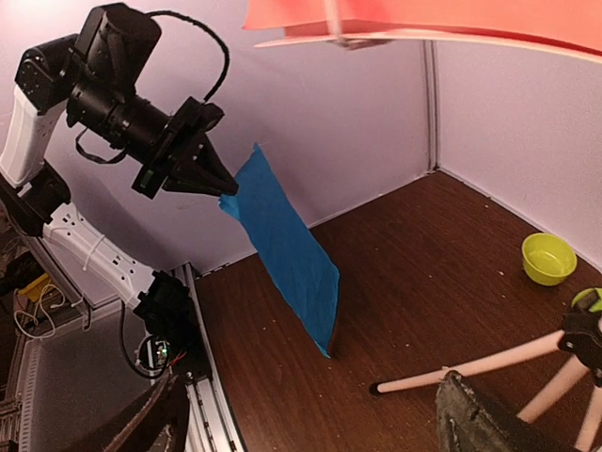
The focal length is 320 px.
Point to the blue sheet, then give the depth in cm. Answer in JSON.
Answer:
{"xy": [287, 244], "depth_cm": 43.1}

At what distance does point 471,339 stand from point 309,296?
0.27 meters

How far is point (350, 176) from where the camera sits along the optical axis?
0.79m

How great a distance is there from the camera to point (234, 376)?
473mm

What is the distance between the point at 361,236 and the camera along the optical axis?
2.251 feet

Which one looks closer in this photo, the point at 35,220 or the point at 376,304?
the point at 35,220

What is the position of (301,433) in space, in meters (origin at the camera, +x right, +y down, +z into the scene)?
(-0.006, 0.293, 0.381)

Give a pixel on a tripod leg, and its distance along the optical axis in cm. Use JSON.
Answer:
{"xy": [508, 359], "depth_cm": 20.8}

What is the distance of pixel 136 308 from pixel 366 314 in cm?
37.9

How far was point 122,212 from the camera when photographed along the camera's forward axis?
0.59 meters

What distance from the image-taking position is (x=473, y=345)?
1.403 feet

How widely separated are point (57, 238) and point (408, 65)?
82.3 centimetres

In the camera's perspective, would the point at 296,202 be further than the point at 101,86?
Yes

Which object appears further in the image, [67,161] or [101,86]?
[67,161]

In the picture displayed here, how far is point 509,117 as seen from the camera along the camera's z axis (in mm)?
574

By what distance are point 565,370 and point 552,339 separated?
0.04 meters

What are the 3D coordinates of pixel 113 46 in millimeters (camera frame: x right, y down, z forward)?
(-156, -144, 199)

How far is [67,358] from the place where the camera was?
0.54 m

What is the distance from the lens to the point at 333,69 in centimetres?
63.5
